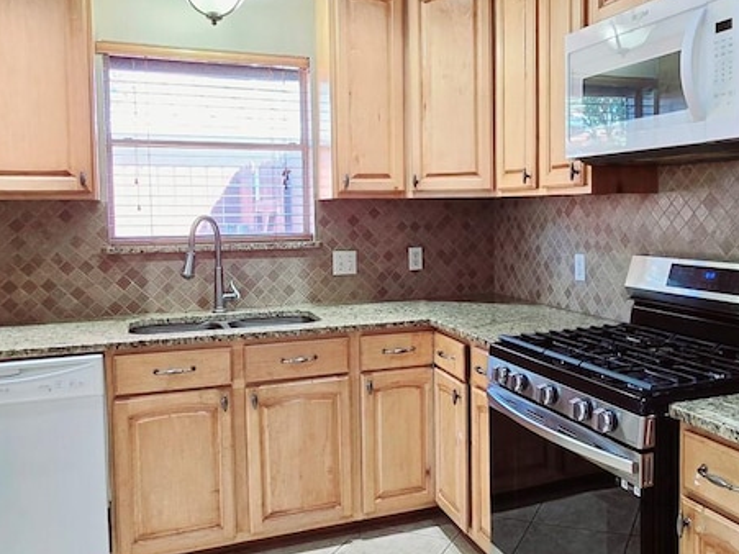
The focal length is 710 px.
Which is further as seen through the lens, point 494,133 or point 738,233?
point 494,133

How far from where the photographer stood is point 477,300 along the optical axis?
3.44 meters

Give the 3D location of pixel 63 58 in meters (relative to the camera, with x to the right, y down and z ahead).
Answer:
(-1.14, -0.82, 2.74)

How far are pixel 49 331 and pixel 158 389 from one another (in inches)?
20.8

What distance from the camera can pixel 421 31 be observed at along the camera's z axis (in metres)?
3.06

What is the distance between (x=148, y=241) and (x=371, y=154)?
3.44 ft

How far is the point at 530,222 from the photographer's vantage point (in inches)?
130

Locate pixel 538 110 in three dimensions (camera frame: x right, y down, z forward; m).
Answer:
(0.65, -0.64, 2.66)

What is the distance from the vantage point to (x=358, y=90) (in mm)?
3075

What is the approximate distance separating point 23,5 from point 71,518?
1850mm

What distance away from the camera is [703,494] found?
59.0 inches

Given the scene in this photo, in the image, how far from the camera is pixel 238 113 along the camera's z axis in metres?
3.30

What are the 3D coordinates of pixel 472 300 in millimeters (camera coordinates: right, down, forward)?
(508, 116, 3444)

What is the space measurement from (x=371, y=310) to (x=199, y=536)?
3.67 ft

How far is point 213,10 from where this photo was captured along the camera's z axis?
272cm

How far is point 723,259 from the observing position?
2.15 m

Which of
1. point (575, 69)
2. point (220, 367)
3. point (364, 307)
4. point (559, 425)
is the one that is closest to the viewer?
point (559, 425)

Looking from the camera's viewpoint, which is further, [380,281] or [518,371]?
[380,281]

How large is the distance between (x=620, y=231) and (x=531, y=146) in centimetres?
48

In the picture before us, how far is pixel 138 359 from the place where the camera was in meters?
2.61

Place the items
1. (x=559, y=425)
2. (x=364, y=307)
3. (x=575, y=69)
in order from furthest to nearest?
(x=364, y=307)
(x=575, y=69)
(x=559, y=425)

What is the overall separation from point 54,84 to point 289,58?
3.32 feet

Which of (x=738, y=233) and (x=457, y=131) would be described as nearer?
(x=738, y=233)
